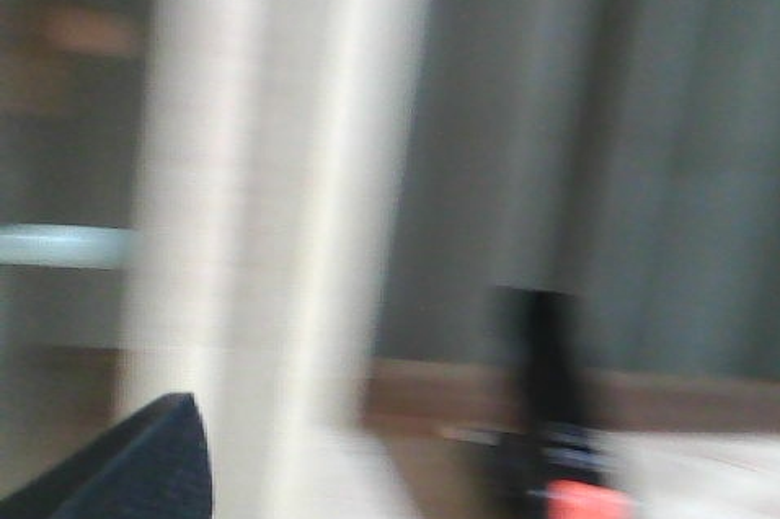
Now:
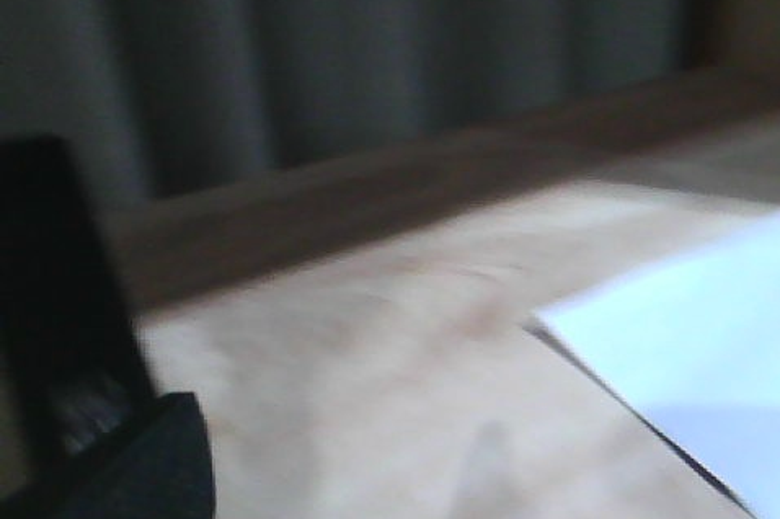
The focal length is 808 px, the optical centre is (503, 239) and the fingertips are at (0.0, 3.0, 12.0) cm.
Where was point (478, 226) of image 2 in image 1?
[769, 446]
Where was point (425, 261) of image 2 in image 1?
[726, 456]
